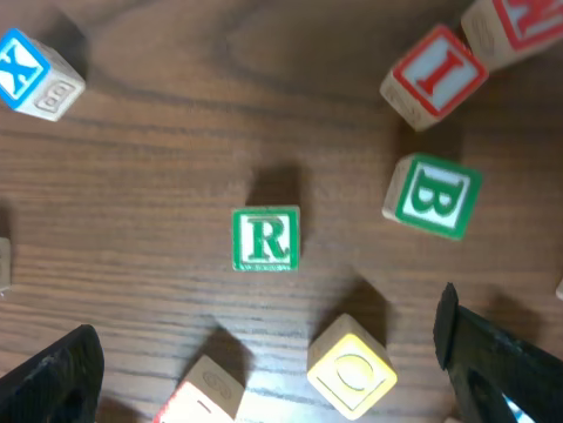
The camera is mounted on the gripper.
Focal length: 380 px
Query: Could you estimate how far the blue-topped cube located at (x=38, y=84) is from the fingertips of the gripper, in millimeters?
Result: ~174 mm
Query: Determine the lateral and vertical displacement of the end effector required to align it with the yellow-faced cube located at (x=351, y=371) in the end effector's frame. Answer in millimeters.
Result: Right 41 mm, down 66 mm
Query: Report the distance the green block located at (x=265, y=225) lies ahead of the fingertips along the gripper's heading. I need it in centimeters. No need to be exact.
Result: ~8 cm
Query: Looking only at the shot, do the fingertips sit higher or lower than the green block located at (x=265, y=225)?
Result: Lower
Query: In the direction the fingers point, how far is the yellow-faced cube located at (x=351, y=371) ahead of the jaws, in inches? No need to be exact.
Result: ~2 in
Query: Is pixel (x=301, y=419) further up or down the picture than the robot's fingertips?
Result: Down
